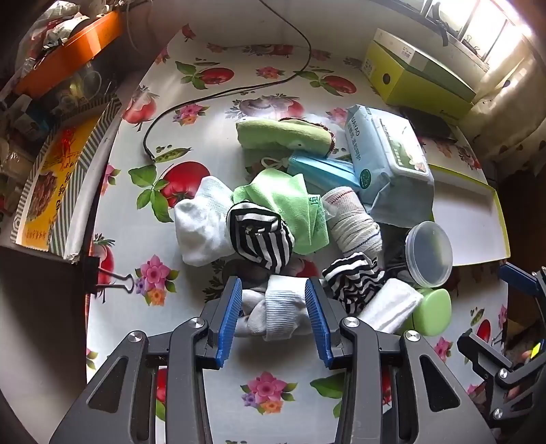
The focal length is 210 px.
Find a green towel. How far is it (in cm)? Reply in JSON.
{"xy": [273, 190], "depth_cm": 20.6}
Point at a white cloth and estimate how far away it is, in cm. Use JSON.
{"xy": [200, 218], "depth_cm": 18.5}
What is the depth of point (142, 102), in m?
0.254
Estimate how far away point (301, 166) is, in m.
0.224
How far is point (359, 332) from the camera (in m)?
0.068
